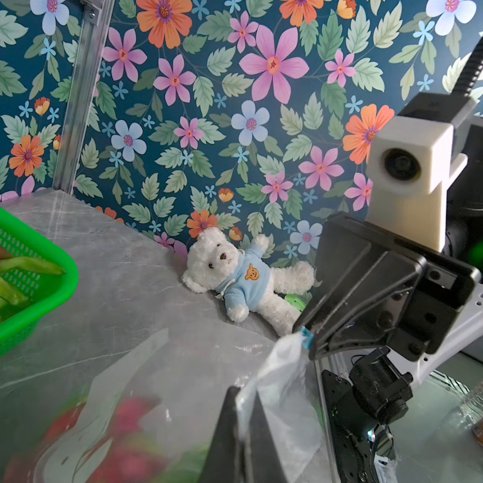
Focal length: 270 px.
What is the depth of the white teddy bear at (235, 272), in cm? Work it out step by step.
Real span ≈ 24.5 cm
Endpoints: (188, 251), (281, 292)
Span in the image = √((281 − 188)² + (292 − 251)²) = 102 px
Distance from the camera = focal length × real span ÷ span in the image = 270 × 24.5 ÷ 102 = 64.9 cm
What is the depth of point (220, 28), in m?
0.570
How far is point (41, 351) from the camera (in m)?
0.358
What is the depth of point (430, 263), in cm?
17.1
